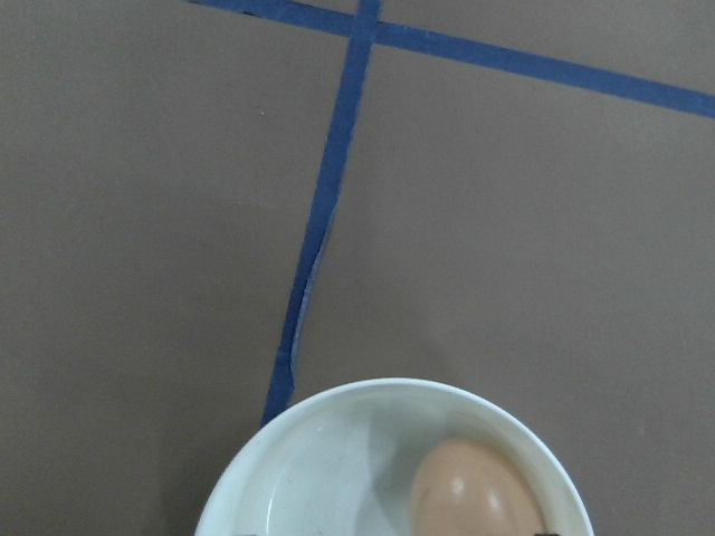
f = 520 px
Give me the direct distance from the white bowl at x=385, y=385 to point x=540, y=332. Report lengths in cm. Roughly is fine. Reply in plain English.
=> ~8 centimetres
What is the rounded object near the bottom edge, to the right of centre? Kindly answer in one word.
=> Egg
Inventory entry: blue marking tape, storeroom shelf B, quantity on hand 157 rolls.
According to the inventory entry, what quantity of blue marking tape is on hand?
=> 157 rolls
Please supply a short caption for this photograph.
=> Egg in a white bowl
Please tell me the depth of the white bowl at x=385, y=385 as seen from the camera. Report lengths in cm. Roughly is fine. Reply in plain English.
=> About 16 centimetres.
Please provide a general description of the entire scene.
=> A white bowl holding a brown egg is partly visible at the bottom of the view. It rests on a plain, brownish-grey surface marked with strips of blue tape that cross near the top.
